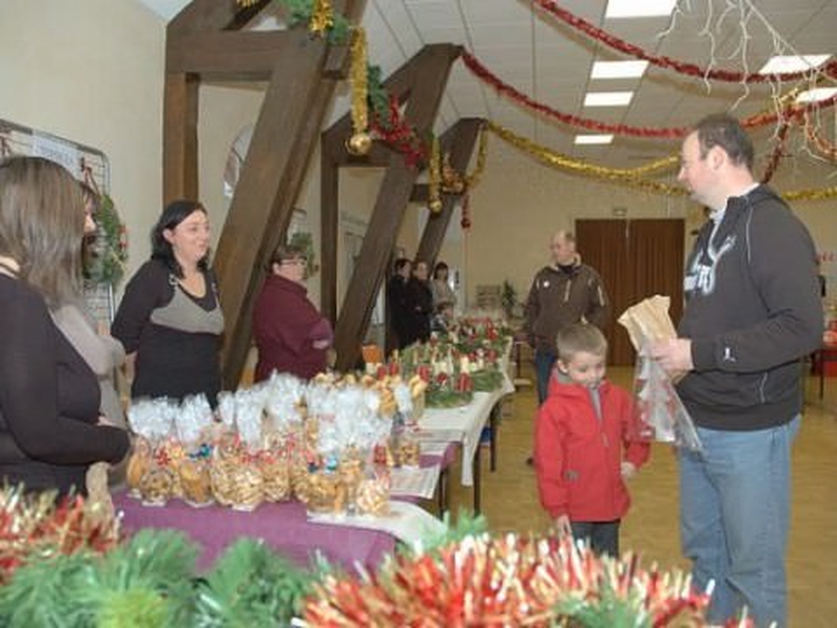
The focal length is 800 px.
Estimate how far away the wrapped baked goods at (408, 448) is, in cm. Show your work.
Edges: (406, 429), (406, 466)
Actual size ≈ 11.1 cm
Apparent size = 466 - 429 = 37 px
Distance = focal length × actual size / apparent size = 800 × 11.1 / 37 = 240.0 cm
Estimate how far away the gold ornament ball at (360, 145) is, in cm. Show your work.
Edges: (346, 143), (372, 143)
Actual size ≈ 14.3 cm
Apparent size = 372 - 346 = 26 px
Distance = focal length × actual size / apparent size = 800 × 14.3 / 26 = 440.0 cm
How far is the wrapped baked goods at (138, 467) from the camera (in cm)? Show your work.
Edges: (144, 439), (132, 491)
Actual size ≈ 13.7 cm
Apparent size = √((144 - 132)² + (491 - 439)²) = 53 px
Distance = focal length × actual size / apparent size = 800 × 13.7 / 53 = 206.8 cm
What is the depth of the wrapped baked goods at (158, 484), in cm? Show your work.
Edges: (158, 467), (158, 506)
Actual size ≈ 10.0 cm
Apparent size = 506 - 467 = 39 px
Distance = focal length × actual size / apparent size = 800 × 10.0 / 39 = 205.1 cm
